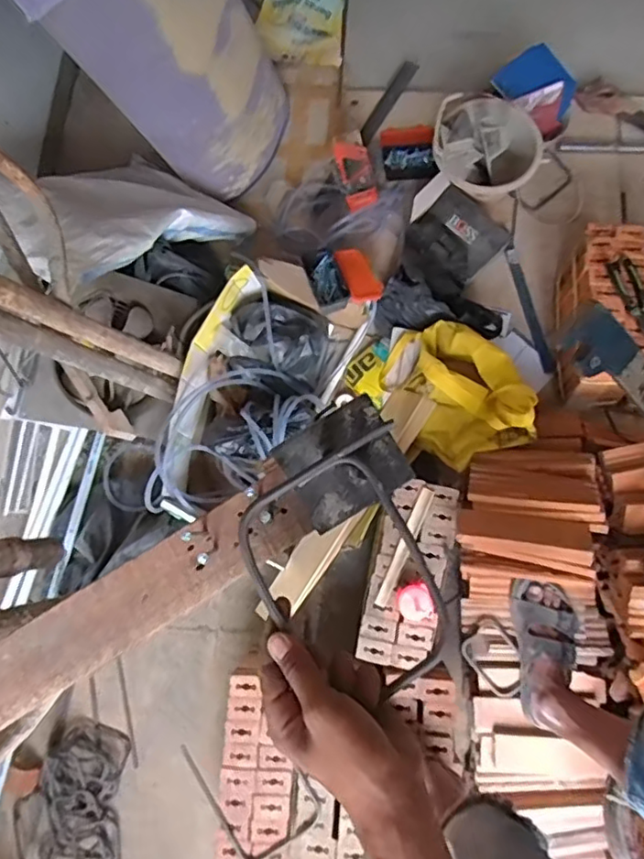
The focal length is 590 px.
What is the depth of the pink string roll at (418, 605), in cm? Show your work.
Edge pixels: (416, 581), (416, 624)
Actual size ≈ 7.9 cm
Size in pixels = 624 − 581 = 43 px
Distance from the camera = focal length × actual size ÷ size in pixels = 590 × 7.9 ÷ 43 = 108.4 cm
